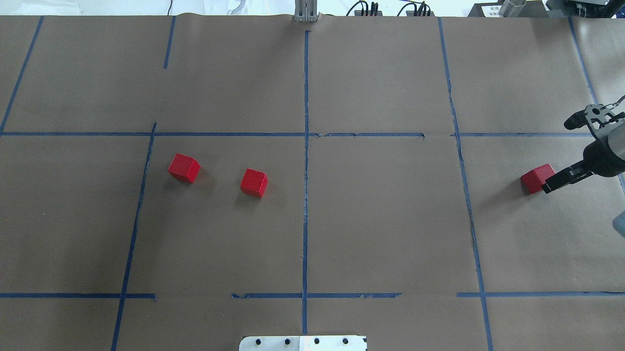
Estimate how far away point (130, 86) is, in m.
0.942
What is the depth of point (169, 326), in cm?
73.2
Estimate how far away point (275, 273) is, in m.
0.770
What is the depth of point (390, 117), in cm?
92.3
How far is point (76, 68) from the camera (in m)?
0.970
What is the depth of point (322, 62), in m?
0.984
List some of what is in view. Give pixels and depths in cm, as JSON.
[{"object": "aluminium frame post", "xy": [305, 10], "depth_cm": 99.3}]
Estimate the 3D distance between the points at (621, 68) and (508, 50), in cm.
32.0
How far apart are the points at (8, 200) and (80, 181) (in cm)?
16.5
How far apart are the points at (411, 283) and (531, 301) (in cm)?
26.7
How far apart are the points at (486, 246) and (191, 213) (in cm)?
70.0
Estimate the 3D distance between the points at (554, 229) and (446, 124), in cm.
35.9
